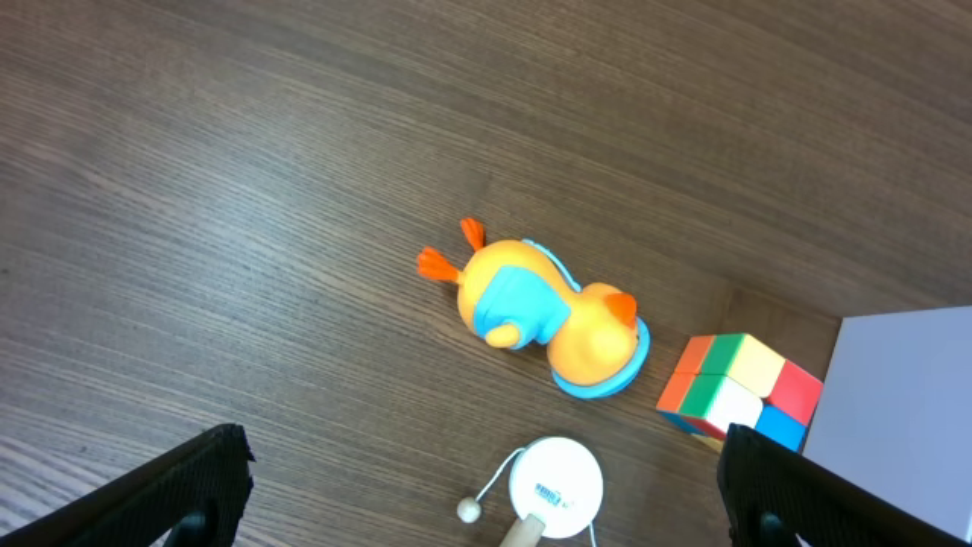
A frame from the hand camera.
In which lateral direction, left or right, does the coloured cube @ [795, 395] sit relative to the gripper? right
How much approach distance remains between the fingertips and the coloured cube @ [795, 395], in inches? 5in
